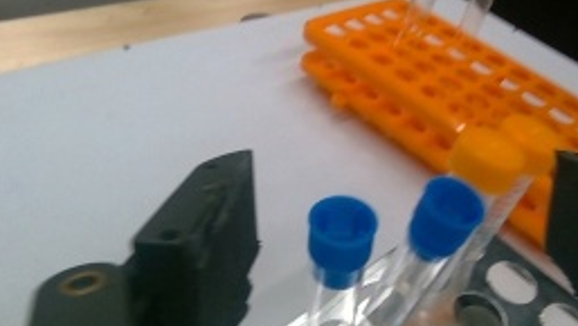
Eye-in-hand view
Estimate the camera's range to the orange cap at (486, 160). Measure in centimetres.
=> 13.9
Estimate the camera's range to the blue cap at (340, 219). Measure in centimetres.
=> 11.5
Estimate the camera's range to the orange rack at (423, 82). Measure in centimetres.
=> 32.7
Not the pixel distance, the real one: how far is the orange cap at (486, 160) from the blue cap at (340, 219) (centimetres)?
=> 4.9
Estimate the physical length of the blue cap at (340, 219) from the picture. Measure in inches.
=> 0.9
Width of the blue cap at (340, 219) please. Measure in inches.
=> 0.5
